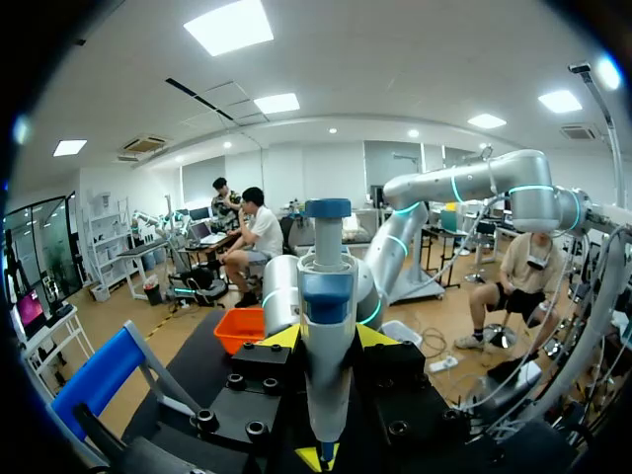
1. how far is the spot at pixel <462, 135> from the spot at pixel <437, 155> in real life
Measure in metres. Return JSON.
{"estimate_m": 1.524}
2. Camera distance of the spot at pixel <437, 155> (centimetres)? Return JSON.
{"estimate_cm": 501.3}
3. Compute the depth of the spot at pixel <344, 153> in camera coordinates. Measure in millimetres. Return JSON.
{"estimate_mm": 4909}
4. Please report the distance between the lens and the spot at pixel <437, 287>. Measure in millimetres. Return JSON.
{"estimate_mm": 2208}
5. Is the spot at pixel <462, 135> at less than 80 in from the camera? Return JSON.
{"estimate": false}
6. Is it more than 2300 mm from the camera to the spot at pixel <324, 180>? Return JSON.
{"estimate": true}
